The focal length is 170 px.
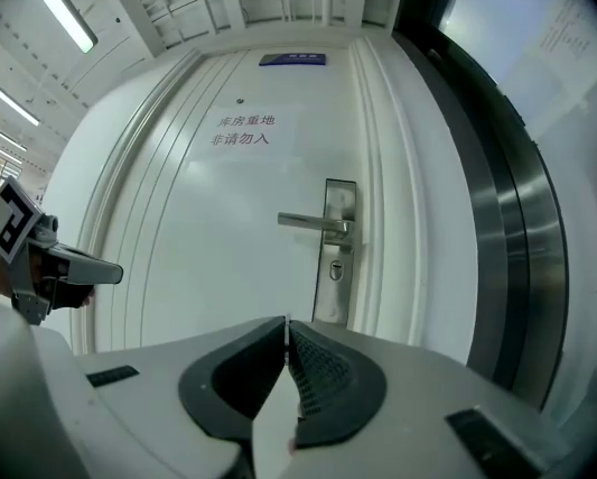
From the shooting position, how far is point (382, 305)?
28.3 centimetres

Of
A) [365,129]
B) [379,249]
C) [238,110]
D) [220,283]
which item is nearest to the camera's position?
[379,249]

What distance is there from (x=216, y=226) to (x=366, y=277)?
34.5 centimetres

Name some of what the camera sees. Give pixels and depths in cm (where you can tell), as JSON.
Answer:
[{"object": "keyhole", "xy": [336, 270], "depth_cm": 33.1}, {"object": "key", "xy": [287, 339]}]

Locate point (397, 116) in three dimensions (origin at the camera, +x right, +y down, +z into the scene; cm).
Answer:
(27.1, -33.4, 36.1)

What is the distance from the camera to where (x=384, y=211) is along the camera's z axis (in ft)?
1.056

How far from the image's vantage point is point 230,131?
1.429ft

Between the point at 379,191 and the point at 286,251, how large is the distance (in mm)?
237

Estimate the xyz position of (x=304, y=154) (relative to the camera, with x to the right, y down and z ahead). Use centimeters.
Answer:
(1.5, -21.9, 40.5)

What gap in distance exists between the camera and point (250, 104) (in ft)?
1.510

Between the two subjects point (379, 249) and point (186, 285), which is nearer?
point (379, 249)

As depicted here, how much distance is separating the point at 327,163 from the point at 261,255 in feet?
0.897

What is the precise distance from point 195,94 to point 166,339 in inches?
34.80

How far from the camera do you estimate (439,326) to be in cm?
26.8

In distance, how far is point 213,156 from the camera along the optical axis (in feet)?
1.370

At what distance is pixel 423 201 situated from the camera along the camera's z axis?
30.6 centimetres

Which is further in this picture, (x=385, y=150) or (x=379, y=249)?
(x=385, y=150)

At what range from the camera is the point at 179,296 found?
337 mm
